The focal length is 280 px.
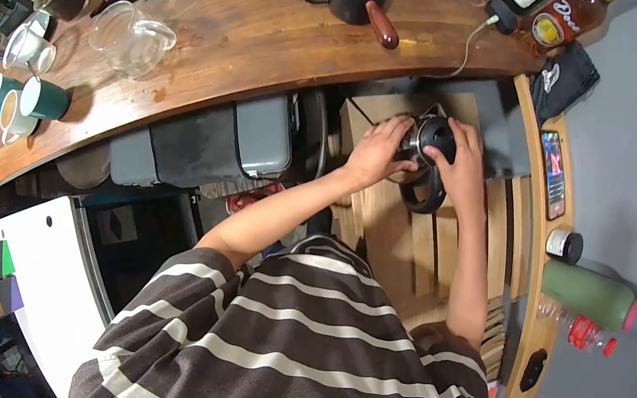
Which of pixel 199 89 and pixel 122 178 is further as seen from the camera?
pixel 122 178

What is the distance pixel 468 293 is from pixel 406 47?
375mm

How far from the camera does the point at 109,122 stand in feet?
1.058

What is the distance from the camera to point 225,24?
0.324 m

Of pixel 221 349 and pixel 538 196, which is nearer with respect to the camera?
pixel 221 349

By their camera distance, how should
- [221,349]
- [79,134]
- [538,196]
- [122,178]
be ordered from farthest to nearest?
[122,178] → [538,196] → [79,134] → [221,349]

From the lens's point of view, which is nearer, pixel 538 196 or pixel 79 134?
pixel 79 134

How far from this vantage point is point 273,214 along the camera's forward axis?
38.6 cm

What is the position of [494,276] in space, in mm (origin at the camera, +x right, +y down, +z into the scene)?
(448, 195, 578)

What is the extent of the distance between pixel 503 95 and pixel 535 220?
1.139 ft

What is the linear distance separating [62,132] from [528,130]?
2.742ft

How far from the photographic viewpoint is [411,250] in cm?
69.2

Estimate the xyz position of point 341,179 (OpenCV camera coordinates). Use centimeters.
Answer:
(3.7, -3.1, 43.4)

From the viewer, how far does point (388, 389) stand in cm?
21.2

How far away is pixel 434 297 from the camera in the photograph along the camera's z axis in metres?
0.721

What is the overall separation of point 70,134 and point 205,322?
39.2 cm

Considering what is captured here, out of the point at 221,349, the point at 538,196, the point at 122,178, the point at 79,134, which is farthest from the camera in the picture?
the point at 122,178

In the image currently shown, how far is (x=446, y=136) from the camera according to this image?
1.381 feet

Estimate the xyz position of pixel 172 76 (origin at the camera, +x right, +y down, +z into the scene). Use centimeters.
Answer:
(-20.4, -17.4, 32.3)

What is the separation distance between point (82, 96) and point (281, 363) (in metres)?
0.493

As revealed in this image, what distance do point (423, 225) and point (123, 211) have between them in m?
1.175

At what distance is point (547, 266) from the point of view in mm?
390

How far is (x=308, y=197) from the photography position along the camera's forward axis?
40.5cm
